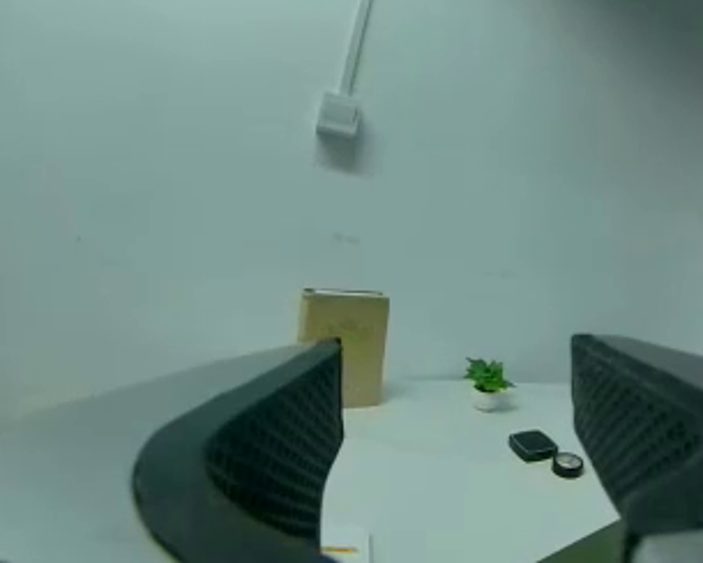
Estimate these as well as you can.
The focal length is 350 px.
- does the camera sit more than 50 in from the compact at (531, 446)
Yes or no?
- No
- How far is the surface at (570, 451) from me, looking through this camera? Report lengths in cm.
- I'd say 56 cm.
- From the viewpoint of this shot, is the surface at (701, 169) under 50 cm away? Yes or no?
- No
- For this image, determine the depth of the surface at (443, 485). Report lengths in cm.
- It's roughly 51 cm from the lens.
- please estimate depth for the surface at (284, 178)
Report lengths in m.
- 0.79 m.
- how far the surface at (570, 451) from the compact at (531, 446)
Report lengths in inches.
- They're about 3 in apart.
